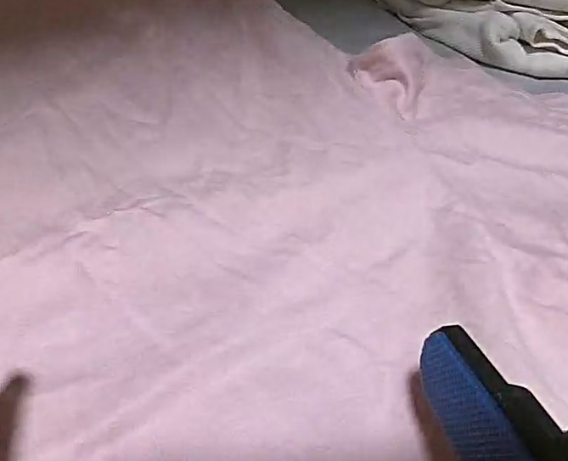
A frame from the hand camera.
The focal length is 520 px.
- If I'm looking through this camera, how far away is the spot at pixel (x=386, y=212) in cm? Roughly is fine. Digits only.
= 18
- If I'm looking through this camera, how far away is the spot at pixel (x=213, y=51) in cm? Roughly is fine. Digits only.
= 27
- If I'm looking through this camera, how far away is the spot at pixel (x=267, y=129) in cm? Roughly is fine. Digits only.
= 21
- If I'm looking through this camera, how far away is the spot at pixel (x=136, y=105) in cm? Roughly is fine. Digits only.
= 23
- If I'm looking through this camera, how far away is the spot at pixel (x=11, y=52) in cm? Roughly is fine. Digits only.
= 27
